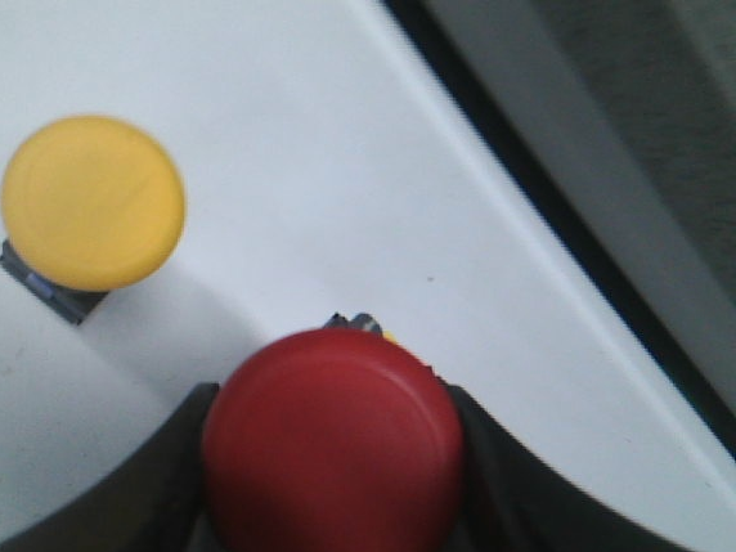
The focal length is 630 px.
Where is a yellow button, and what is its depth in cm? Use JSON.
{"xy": [90, 187], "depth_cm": 13.9}
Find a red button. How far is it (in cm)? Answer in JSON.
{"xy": [333, 431], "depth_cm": 9.3}
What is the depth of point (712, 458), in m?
0.316
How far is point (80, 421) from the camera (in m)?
0.202
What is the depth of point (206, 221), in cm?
22.6
